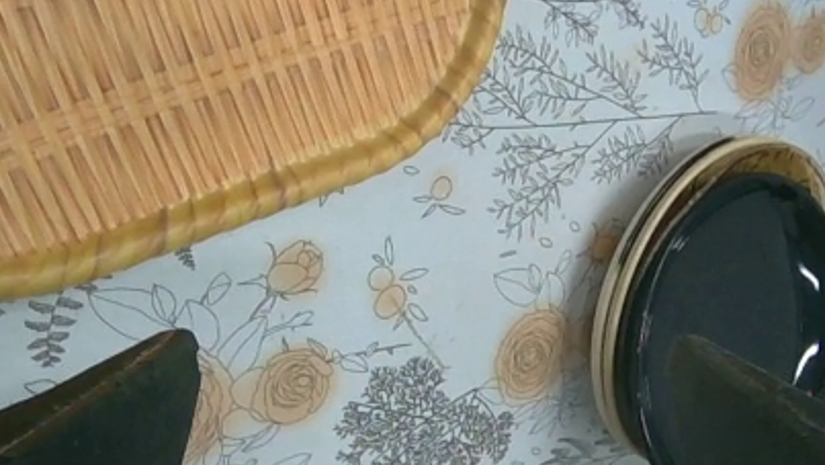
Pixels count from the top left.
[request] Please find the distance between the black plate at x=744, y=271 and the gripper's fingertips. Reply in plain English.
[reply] The black plate at x=744, y=271 sits 0.248 m from the gripper's fingertips.
